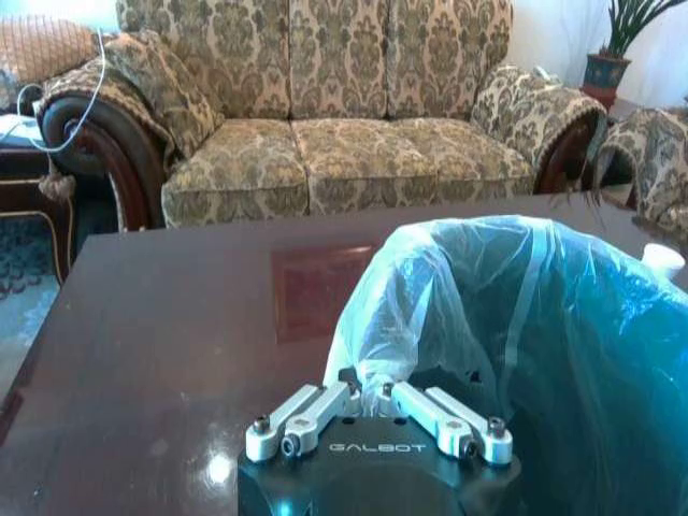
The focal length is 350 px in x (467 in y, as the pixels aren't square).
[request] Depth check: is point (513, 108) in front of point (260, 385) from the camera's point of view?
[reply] nope
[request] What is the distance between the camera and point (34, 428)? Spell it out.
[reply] forty-nine centimetres
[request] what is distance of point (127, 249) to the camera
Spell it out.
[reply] eighty-four centimetres
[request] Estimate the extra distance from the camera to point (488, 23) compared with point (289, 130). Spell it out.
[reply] twenty-nine centimetres
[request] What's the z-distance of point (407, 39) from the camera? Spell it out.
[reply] one hundred eighty-three centimetres
